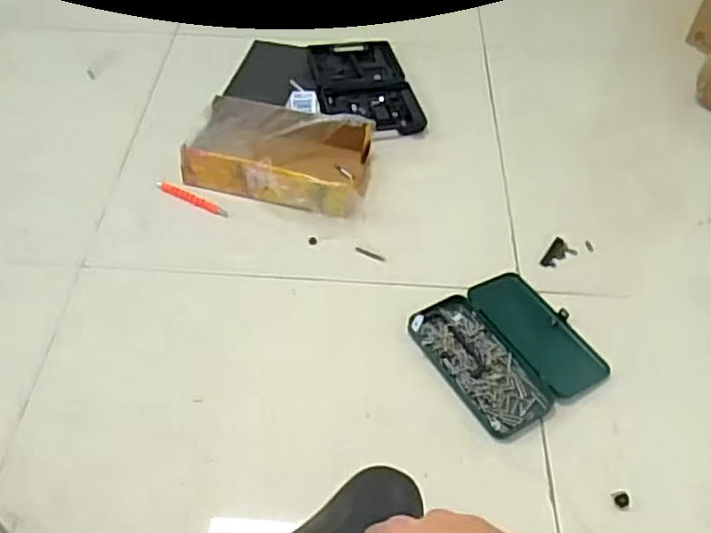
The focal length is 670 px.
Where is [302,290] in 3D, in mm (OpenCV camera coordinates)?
(-93, 43, 1178)

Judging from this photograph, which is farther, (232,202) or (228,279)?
(232,202)

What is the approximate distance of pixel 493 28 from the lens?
5.742 ft

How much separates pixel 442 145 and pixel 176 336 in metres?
0.685

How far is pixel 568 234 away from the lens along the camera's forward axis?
129.7 cm

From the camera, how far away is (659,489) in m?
0.967

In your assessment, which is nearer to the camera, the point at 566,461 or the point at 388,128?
the point at 566,461

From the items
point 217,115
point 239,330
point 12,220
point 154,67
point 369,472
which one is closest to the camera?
point 369,472

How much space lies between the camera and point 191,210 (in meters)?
1.291

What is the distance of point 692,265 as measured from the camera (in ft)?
4.089

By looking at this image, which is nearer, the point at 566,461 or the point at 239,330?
the point at 566,461

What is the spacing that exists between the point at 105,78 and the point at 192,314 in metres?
0.757

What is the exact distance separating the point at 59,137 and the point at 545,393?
1.090m

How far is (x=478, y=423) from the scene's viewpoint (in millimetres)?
1016

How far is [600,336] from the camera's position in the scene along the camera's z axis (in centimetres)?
112.6

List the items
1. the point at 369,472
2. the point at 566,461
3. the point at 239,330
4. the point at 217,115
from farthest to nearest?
the point at 217,115
the point at 239,330
the point at 566,461
the point at 369,472

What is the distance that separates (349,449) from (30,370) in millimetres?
559

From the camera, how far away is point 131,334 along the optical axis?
3.552 feet

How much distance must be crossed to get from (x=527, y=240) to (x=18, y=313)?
0.924 metres

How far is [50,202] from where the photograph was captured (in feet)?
4.176

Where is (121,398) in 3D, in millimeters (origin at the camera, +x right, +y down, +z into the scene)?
(-362, 204, 1025)

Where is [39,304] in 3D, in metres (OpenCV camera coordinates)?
(-0.555, 0.066, 1.158)

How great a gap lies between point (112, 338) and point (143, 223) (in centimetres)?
28.2
